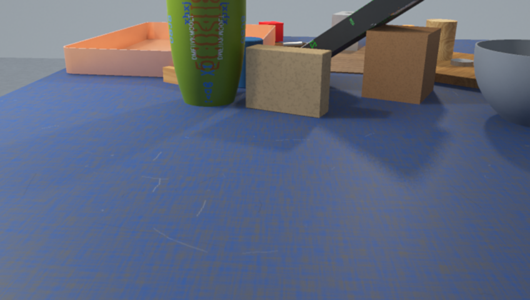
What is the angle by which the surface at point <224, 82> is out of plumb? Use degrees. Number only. 12
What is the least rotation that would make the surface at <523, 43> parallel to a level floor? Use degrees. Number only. 89
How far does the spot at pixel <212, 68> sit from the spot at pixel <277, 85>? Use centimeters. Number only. 7.2
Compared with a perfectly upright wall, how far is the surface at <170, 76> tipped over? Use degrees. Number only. 0
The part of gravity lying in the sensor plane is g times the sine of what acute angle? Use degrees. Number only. 70
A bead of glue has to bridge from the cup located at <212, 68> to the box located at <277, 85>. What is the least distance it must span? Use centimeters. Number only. 1.2
